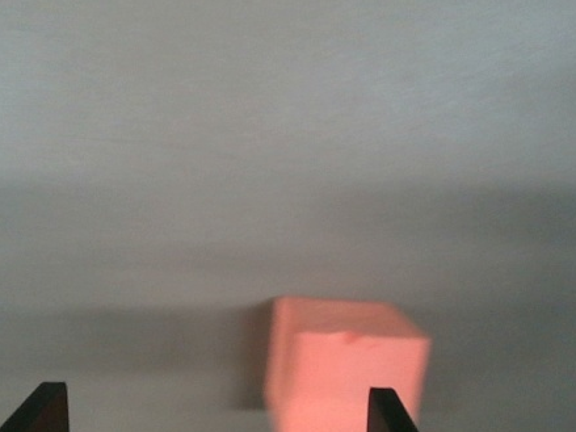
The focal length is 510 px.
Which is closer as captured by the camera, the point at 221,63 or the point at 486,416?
the point at 221,63

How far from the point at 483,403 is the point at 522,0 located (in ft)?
0.740

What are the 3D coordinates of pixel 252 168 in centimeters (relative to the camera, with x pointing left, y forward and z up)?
(1.9, 27.2, 2.5)

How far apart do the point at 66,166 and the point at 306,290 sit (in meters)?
0.146

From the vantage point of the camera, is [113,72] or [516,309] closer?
[113,72]

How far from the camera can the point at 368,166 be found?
0.913 ft

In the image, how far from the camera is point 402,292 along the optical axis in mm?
290

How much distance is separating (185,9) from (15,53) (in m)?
0.090

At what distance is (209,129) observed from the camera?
0.874 ft

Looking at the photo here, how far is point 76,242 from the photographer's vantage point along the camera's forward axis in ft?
0.872

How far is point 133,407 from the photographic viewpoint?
0.923ft

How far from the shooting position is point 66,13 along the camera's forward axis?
0.251 meters

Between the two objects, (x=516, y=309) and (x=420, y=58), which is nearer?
(x=420, y=58)

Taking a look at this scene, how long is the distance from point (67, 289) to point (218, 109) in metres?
0.127

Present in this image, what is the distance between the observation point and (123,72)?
10.14 inches

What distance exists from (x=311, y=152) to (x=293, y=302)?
8.1 cm

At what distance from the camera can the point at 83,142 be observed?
26.0 cm

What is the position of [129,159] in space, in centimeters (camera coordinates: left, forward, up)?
(8.4, 26.4, 3.0)

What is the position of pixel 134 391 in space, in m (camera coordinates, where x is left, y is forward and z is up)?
(0.087, 0.280, -0.100)

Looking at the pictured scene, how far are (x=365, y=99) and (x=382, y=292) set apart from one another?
106 millimetres

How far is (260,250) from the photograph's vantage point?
0.912ft
